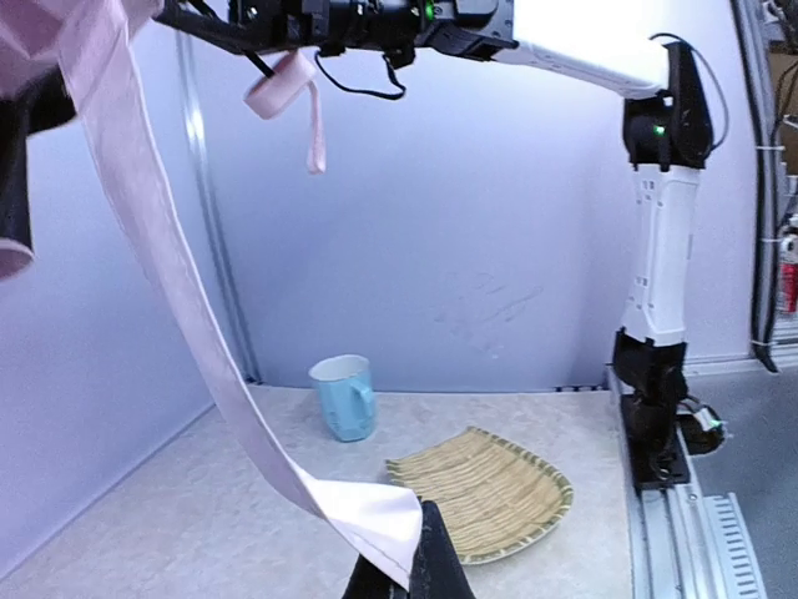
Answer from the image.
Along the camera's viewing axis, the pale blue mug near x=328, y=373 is 63.4 cm out.
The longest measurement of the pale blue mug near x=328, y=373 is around 12.5 cm.
